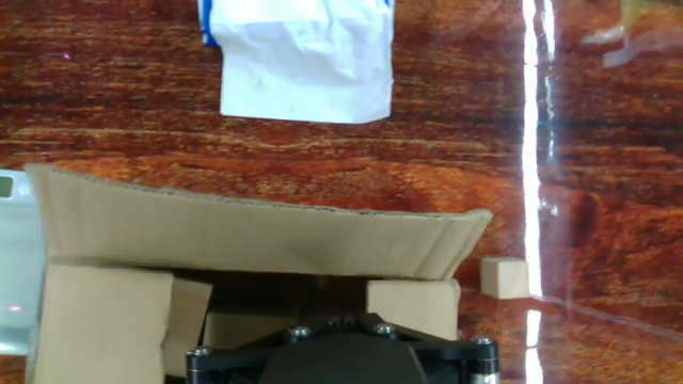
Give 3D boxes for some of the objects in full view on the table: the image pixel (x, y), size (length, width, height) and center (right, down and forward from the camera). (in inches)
1. small wooden cube: [502, 277], [1.3, 1.2, 1.3], [5.6, 2.9, 16.5] in

